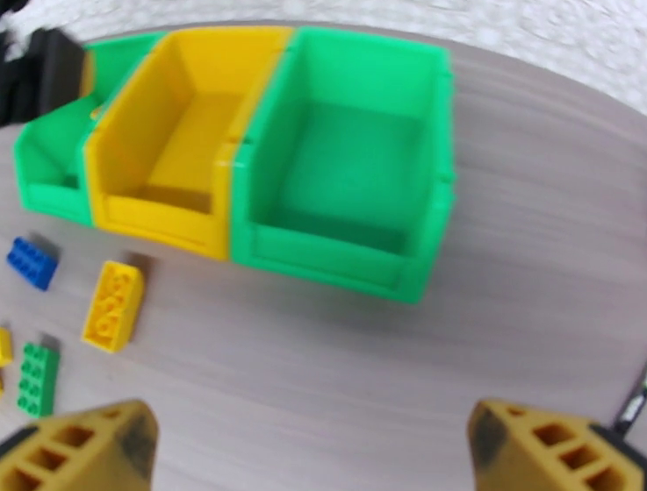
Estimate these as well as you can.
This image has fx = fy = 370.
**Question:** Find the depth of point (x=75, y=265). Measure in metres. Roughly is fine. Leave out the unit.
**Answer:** 0.27

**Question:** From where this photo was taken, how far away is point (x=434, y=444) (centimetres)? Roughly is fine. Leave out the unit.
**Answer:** 21

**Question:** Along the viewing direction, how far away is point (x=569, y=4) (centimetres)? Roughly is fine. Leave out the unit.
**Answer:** 26

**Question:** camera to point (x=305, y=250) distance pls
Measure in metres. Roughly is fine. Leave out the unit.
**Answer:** 0.22

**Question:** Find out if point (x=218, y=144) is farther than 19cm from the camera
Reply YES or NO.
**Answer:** YES

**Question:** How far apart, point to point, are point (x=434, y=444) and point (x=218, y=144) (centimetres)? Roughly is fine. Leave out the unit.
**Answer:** 29

